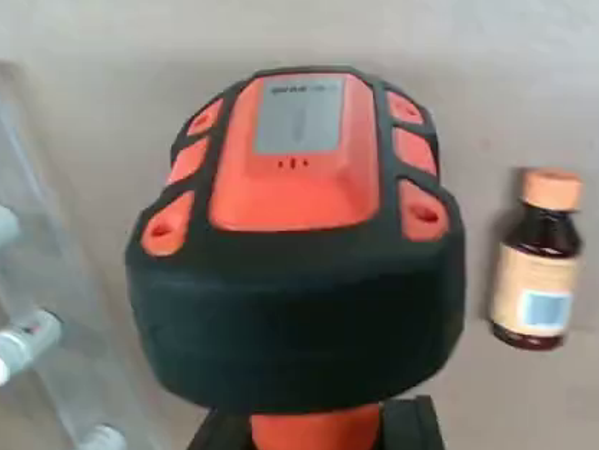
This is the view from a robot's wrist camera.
Before the grasp: does the brown bottle fit within a 9 centimetres grip aperture? Answer yes or no.
yes
Depth estimate for the brown bottle, please.
~30 centimetres
longest dimension the brown bottle
~10 centimetres
